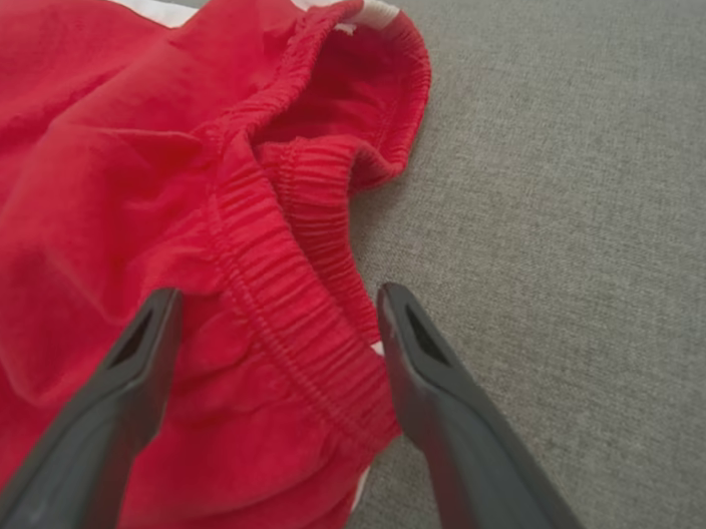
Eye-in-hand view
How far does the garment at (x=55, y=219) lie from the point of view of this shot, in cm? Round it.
The garment at (x=55, y=219) sits 13 cm from the camera.
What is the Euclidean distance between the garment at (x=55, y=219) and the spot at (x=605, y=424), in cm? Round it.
The vector from the garment at (x=55, y=219) to the spot at (x=605, y=424) has a length of 15 cm.
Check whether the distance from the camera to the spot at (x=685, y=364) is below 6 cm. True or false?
False.
